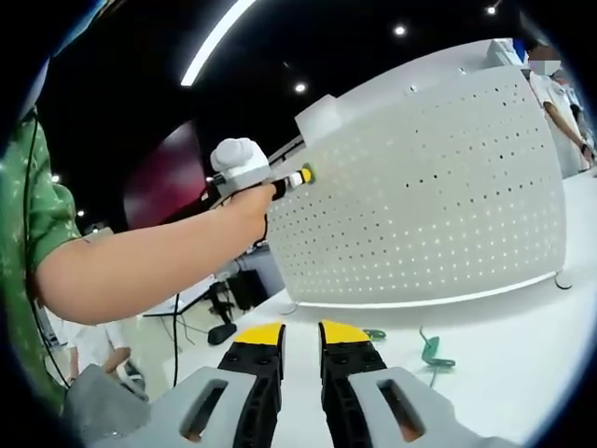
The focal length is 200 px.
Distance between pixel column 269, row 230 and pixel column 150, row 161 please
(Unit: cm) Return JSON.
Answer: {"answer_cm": 68.9}
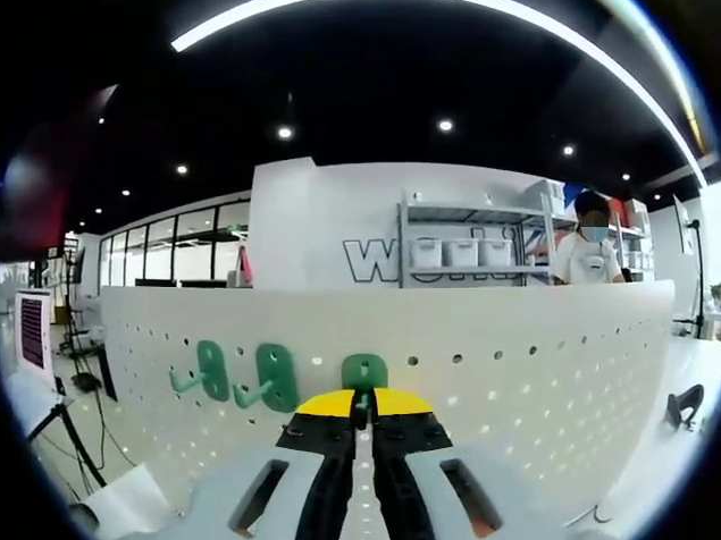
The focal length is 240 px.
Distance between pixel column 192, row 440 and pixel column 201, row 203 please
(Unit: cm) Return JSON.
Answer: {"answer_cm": 459.3}
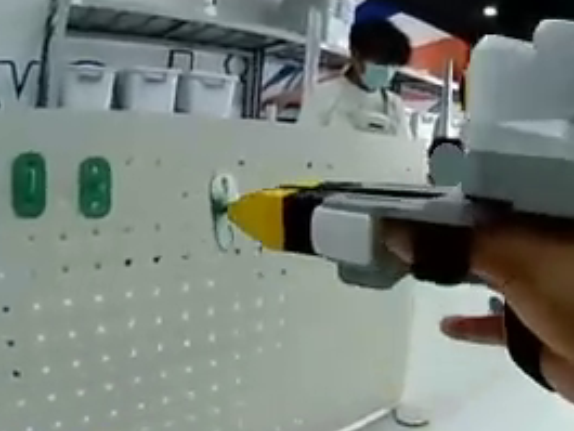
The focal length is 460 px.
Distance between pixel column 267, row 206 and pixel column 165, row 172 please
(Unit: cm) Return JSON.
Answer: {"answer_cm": 17.1}
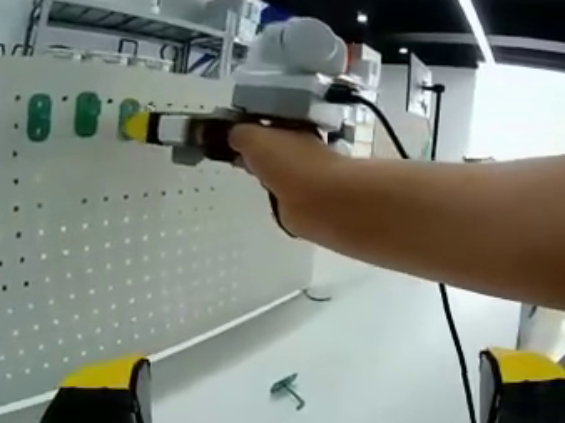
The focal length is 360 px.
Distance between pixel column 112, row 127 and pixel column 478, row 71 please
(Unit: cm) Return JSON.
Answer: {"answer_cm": 600.7}
